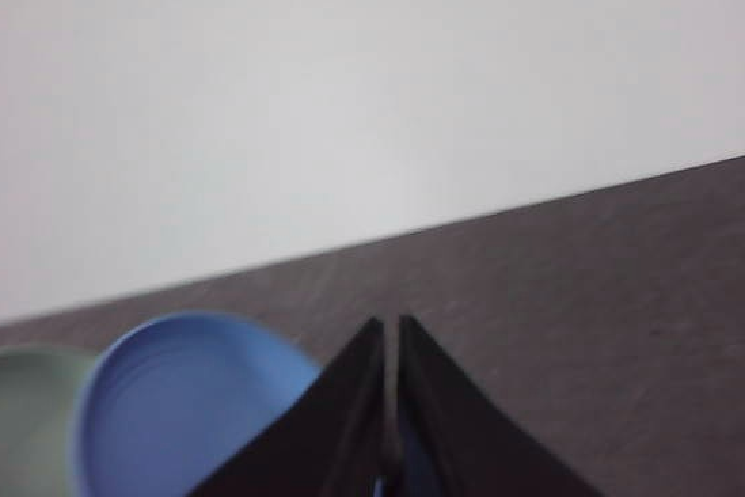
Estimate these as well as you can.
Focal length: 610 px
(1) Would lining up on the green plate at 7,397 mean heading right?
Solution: no
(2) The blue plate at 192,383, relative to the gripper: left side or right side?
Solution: left
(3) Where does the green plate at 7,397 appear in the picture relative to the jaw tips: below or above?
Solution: below
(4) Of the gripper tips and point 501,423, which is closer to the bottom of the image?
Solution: point 501,423
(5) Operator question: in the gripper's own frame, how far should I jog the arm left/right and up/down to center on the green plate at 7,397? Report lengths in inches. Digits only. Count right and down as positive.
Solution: [-9.8, 7.9]
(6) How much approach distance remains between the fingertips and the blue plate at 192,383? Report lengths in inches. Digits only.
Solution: 7.9
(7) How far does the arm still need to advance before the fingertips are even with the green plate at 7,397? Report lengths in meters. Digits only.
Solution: 0.222
